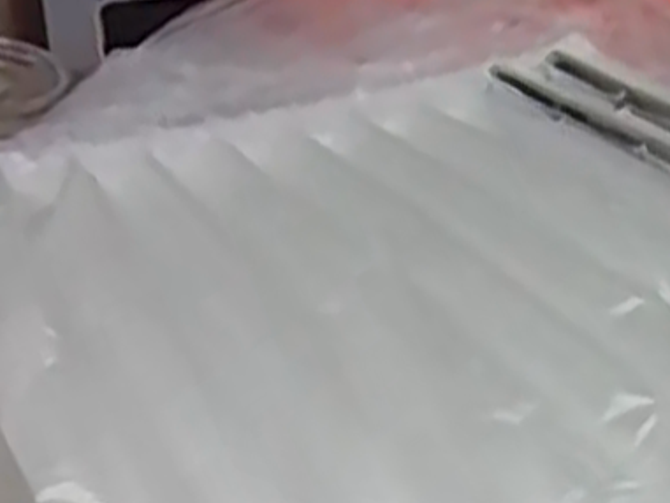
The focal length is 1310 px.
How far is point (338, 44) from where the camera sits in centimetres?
55.5

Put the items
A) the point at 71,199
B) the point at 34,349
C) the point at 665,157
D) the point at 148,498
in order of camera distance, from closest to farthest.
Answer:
the point at 148,498
the point at 34,349
the point at 71,199
the point at 665,157

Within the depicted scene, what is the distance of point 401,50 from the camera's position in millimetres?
566

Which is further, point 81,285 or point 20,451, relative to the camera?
point 81,285

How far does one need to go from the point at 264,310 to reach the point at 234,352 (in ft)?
0.080

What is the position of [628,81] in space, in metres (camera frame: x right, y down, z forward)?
(0.123, -0.071, 0.565)

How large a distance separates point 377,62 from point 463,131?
5.5 cm

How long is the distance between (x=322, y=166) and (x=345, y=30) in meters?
0.080

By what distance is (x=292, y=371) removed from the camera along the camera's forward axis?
0.367 metres

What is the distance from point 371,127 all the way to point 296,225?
8.9cm

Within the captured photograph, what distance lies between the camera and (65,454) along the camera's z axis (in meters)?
0.332

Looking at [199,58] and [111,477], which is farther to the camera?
[199,58]

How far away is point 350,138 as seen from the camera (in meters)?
0.528

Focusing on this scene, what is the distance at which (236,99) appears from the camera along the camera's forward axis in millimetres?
536

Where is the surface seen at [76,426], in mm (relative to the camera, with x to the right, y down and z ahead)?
(-68, 46, 341)

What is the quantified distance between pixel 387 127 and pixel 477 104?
0.043m

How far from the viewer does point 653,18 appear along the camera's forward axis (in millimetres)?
590

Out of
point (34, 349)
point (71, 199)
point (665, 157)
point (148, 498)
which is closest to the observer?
point (148, 498)

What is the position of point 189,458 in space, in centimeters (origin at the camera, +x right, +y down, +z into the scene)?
(-3.7, 5.3, 33.4)

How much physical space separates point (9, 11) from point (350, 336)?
39.9 centimetres

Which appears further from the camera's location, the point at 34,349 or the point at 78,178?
the point at 78,178

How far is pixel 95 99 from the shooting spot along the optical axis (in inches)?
20.64

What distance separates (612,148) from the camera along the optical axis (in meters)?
0.511
